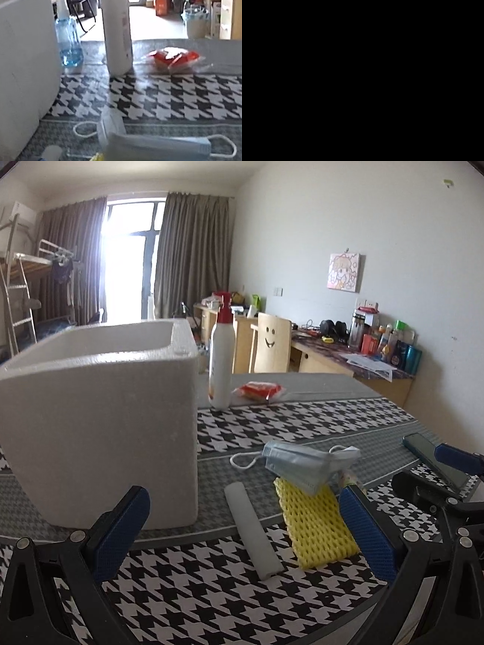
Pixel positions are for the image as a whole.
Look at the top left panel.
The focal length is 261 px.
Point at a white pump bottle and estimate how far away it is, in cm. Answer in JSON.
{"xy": [116, 23], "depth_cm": 37.3}
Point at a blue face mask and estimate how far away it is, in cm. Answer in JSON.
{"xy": [154, 153], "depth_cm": 20.3}
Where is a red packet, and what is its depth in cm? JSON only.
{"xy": [175, 57], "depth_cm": 41.4}
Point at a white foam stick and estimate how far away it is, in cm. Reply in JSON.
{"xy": [51, 153], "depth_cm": 25.2}
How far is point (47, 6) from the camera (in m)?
0.302
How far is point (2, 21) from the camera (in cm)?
22.0
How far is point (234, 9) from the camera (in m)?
1.700
